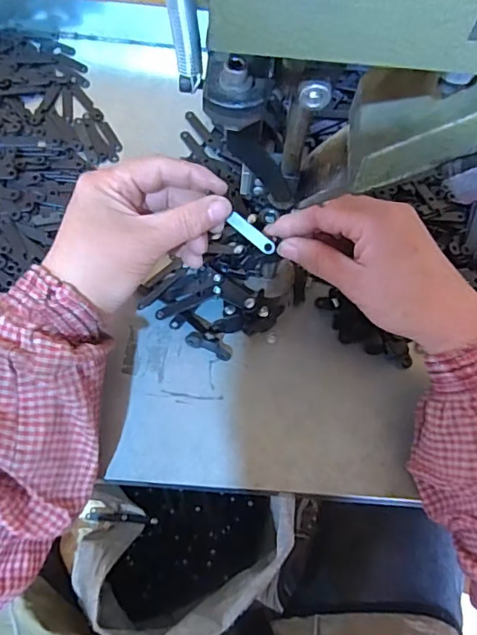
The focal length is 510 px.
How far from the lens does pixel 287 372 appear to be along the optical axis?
0.367 meters

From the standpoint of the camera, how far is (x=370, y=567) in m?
0.513

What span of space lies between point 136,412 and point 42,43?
0.366m

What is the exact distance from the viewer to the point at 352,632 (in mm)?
468

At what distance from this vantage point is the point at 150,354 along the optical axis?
36.7cm

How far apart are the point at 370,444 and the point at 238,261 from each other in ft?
0.522

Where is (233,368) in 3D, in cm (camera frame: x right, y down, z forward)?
(-0.4, 3.6, 36.4)

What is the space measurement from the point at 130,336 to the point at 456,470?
0.755 feet

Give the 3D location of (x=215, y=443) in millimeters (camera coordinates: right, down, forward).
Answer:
(-15, 84, 343)

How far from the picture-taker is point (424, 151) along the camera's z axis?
8.08 inches

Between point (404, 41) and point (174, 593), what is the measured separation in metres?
0.714

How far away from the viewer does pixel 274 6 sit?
153 millimetres

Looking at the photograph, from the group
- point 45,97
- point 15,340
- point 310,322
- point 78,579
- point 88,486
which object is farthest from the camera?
point 78,579

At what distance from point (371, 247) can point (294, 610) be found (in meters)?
0.421

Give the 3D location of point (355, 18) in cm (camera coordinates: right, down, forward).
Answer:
(3.5, -9.0, 15.5)

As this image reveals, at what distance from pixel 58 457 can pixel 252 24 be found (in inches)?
9.37

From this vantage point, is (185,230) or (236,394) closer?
(185,230)

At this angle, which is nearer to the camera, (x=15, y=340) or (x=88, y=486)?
(x=15, y=340)

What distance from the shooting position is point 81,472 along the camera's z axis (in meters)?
0.302

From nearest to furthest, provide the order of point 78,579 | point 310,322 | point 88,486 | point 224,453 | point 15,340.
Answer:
point 15,340 → point 88,486 → point 224,453 → point 310,322 → point 78,579

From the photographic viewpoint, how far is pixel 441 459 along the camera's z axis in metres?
0.302

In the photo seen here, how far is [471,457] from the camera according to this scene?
28.4 centimetres

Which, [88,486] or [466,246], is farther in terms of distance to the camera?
[466,246]
